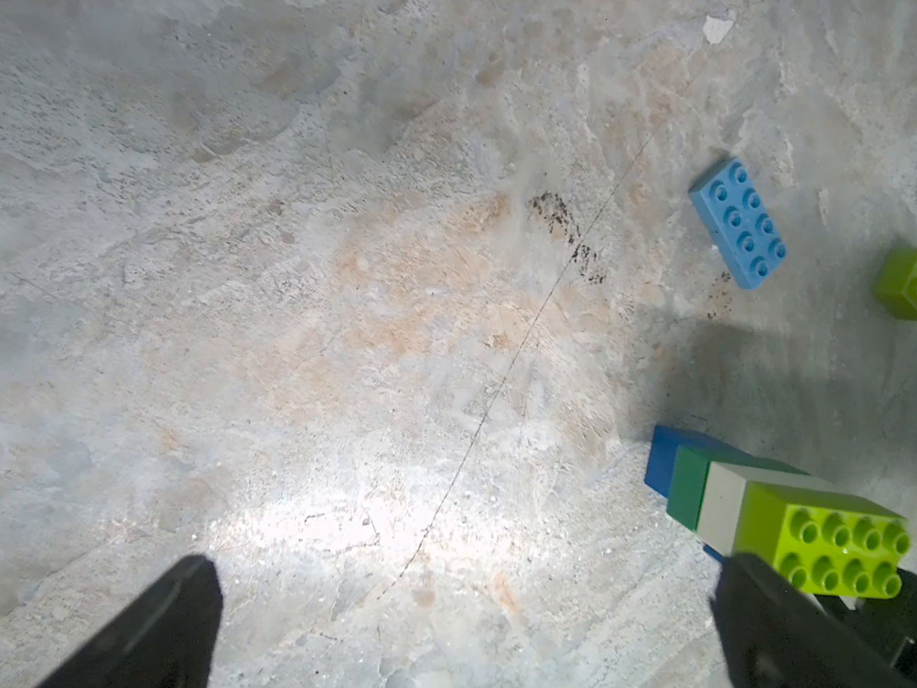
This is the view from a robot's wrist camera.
the light blue brick length estimate (cm): 6.7
camera depth of the light blue brick (cm): 27.9
